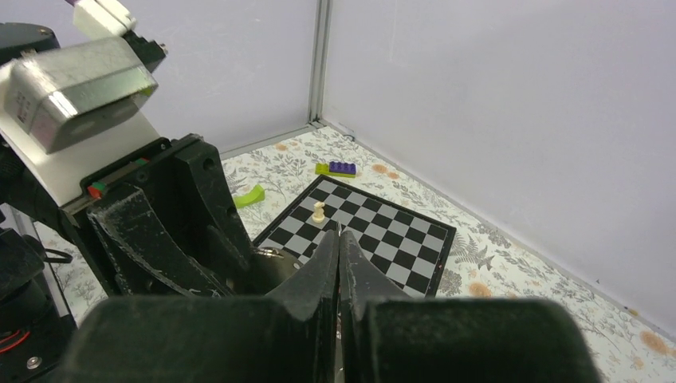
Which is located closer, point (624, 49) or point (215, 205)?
point (215, 205)

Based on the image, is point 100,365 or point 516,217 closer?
point 100,365

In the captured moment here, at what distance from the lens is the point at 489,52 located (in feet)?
2.14

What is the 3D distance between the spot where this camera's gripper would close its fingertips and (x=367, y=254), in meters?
0.47

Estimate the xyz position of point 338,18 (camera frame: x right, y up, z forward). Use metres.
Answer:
(-0.007, 0.452, 0.879)

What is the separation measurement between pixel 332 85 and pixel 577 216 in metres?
0.68

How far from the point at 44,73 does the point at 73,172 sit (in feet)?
0.18

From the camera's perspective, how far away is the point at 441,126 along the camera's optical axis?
0.78 metres

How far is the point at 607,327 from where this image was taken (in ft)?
1.92

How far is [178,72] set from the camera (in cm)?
73.4

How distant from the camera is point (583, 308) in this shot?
611mm

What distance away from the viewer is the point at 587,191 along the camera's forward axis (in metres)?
0.62

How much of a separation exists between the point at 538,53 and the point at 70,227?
2.277 ft

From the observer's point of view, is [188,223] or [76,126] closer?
[76,126]

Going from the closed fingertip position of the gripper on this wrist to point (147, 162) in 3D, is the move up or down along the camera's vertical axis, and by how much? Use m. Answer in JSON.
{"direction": "up", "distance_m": 0.035}

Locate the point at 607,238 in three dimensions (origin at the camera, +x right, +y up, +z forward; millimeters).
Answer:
(488, -79, 623)

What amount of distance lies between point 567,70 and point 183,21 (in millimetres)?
721

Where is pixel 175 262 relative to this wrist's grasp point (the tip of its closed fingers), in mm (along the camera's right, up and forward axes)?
(-81, -15, 20)

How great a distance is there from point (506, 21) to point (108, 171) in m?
0.68

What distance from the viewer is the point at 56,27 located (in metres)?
0.56

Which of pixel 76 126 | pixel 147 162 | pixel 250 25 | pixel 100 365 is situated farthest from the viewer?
pixel 250 25

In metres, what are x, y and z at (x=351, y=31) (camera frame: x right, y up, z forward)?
(0.027, 0.412, 0.864)

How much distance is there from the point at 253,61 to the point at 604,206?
0.80 meters

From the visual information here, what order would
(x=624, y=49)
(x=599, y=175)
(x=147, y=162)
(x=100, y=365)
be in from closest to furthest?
(x=100, y=365) < (x=147, y=162) < (x=624, y=49) < (x=599, y=175)

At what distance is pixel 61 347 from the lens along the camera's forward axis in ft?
1.43

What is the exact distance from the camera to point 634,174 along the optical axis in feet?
1.84

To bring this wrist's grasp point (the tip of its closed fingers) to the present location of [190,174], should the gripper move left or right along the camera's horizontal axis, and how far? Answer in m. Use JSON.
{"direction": "left", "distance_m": 0.077}
